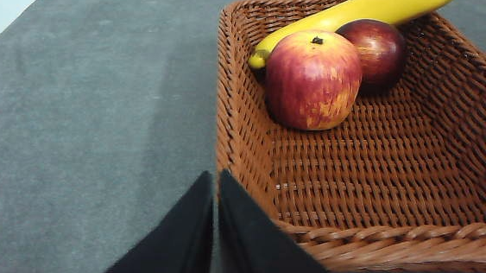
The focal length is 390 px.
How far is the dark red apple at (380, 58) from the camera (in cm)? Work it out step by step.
True size ≈ 5.5 cm
Edges: (364, 20), (390, 82)
Size in pixels = sqrt((390 - 364)^2 + (82 - 20)^2) = 67 px
Distance from the camera = focal length * true size / size in pixels = 390 * 5.5 / 67 = 32.0 cm
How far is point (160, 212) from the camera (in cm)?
25.7
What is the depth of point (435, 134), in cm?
29.9
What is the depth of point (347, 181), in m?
0.264
